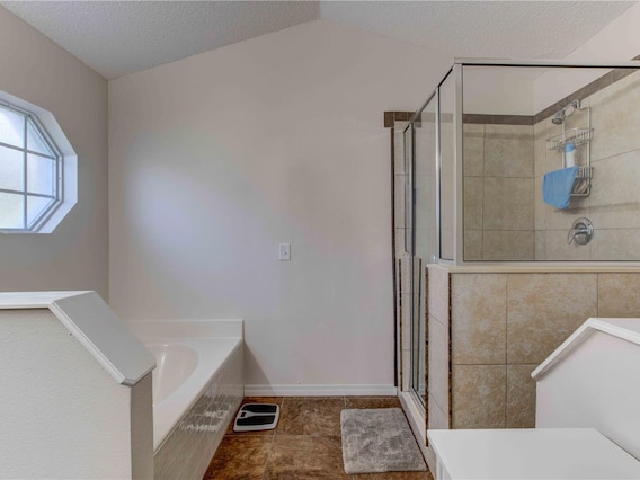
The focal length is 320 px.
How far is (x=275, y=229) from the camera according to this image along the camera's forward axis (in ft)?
7.78

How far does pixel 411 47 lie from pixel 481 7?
22.0 inches

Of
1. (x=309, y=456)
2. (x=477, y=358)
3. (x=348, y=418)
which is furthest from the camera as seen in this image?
(x=348, y=418)

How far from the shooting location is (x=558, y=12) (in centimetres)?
176

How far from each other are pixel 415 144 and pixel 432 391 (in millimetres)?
1518

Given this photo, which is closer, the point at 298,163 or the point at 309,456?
the point at 309,456

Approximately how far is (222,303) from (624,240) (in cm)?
241

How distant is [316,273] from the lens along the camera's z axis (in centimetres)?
238

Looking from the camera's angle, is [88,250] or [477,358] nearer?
[477,358]

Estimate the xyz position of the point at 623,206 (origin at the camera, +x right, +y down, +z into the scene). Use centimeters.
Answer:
(152, -17, 159)

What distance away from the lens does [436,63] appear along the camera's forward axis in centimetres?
235

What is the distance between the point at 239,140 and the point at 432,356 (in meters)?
1.92

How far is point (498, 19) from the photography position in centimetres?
190

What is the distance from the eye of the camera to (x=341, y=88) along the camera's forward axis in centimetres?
236

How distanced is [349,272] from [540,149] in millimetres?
1406

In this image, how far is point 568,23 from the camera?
1.80 meters

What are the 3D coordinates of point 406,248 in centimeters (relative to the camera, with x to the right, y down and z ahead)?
(63, 6, 233)

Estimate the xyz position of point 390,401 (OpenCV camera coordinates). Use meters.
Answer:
(0.50, 1.16, 2.29)

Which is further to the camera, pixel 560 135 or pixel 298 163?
pixel 298 163

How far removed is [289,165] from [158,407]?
65.7 inches

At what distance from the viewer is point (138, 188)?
2.40 meters

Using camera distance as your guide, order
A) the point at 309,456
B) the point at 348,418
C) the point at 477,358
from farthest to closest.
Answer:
1. the point at 348,418
2. the point at 309,456
3. the point at 477,358

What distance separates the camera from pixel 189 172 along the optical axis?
2.38m
